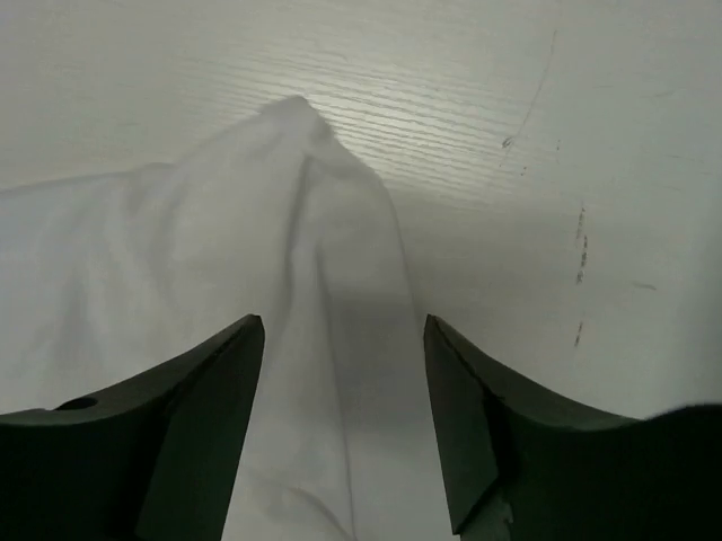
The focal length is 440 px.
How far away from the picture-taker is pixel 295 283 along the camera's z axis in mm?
232

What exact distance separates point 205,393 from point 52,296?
20.6 centimetres

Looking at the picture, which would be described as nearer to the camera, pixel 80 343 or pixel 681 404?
pixel 681 404

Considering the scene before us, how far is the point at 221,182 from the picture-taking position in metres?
0.224

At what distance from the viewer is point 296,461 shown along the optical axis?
25.3cm

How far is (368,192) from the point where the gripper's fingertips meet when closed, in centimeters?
9.2

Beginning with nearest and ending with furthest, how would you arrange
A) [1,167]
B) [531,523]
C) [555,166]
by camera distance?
[531,523], [555,166], [1,167]

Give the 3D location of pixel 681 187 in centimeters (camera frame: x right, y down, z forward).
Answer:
(15.2, -4.3, 20.7)

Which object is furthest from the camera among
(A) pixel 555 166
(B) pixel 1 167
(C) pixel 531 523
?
(B) pixel 1 167

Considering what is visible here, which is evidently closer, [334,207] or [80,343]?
[334,207]

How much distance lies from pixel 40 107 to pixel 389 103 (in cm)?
17.9

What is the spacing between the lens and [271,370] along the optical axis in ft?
0.798

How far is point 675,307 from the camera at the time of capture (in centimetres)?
21.8

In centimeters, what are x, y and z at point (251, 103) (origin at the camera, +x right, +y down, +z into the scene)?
(-5.4, -8.6, 21.6)

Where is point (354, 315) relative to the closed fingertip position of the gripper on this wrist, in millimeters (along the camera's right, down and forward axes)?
(3, 3, 83)

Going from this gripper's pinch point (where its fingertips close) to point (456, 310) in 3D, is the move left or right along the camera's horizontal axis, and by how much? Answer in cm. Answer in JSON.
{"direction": "right", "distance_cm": 5.5}

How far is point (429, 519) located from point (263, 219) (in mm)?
193

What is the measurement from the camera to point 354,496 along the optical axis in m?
0.255

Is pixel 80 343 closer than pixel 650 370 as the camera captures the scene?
No

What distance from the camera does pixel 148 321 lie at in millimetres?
242

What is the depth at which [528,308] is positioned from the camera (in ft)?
0.737

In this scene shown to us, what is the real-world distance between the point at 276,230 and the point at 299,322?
5.0 centimetres

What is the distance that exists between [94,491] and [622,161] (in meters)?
0.234

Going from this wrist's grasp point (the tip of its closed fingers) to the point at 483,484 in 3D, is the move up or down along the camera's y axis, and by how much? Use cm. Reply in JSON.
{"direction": "down", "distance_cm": 2.0}

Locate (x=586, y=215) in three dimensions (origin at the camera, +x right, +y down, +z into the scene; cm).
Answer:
(10.9, -3.0, 21.4)

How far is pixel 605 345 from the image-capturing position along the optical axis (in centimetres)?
22.5

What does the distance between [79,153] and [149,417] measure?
213mm
